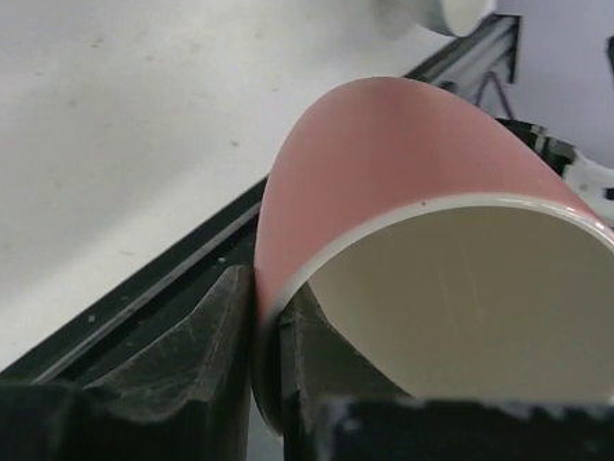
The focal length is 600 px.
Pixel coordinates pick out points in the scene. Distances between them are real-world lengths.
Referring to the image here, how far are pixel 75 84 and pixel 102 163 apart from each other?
43mm

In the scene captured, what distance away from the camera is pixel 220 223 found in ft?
1.303

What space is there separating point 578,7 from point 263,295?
0.753 metres

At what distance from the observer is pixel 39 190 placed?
27.6 centimetres

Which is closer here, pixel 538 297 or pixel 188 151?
pixel 538 297

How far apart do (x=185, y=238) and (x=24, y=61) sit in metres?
0.150

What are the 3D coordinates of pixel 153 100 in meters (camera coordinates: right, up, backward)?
(-0.082, 0.069, -0.318)

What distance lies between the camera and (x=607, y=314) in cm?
13.5

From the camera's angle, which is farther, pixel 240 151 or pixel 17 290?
pixel 240 151

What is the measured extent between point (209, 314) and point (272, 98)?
31.1cm

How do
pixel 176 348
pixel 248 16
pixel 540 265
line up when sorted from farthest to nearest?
pixel 248 16 → pixel 540 265 → pixel 176 348

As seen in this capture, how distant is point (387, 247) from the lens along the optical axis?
20.1 centimetres

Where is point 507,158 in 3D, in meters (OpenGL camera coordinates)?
(0.041, 0.015, -0.123)

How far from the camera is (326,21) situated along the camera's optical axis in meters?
0.429

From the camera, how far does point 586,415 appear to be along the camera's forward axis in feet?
0.110

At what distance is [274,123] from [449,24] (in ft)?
0.513

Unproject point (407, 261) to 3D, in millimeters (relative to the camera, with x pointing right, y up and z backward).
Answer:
(32, -10, -196)

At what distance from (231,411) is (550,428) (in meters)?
0.060

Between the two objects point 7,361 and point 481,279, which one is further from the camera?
point 7,361

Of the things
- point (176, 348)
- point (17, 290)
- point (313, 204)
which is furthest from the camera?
point (17, 290)

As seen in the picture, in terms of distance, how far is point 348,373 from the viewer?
0.083m

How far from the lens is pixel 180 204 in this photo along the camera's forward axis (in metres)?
0.357

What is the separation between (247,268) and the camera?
141mm
